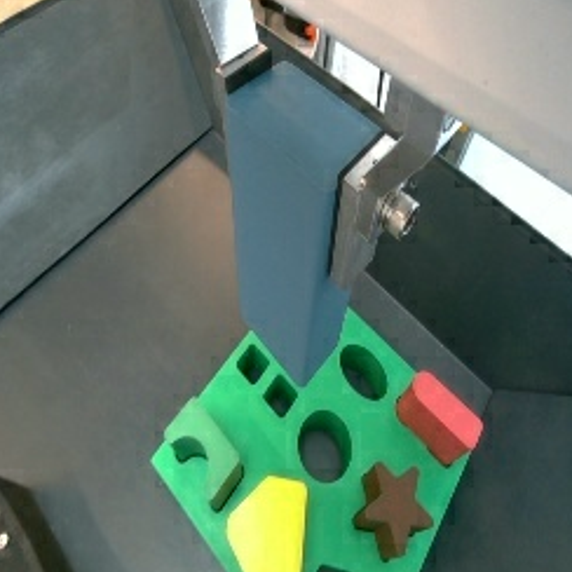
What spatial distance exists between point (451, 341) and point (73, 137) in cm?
53.0

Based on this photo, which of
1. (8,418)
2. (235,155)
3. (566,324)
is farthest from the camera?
(8,418)

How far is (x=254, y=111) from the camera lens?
0.128 metres

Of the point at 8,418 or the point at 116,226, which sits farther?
the point at 116,226

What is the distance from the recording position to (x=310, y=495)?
338 millimetres

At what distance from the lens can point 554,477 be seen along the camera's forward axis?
0.340 m

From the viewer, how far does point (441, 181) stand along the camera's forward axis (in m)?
0.388

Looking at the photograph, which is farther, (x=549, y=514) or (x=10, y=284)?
(x=10, y=284)

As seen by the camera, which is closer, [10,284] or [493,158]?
[10,284]

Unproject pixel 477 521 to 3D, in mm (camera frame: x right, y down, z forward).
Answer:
(186, 172, 358)

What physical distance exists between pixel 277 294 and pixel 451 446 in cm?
24.8

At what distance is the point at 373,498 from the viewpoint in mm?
312

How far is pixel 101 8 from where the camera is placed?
0.497m

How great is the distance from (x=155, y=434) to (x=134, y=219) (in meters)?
0.237

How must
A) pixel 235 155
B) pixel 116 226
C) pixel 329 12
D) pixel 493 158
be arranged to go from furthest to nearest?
pixel 493 158 > pixel 116 226 > pixel 235 155 > pixel 329 12

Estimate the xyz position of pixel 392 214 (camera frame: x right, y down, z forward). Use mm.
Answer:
(32, -16, 110)

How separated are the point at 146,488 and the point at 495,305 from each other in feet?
1.316

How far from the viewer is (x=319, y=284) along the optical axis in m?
0.144

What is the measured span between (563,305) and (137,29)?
0.592m

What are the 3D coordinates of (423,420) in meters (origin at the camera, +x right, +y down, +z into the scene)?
(0.127, 0.093, 0.339)

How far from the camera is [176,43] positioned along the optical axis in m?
0.555

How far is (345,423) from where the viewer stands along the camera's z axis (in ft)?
1.203

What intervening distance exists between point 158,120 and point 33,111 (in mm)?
158
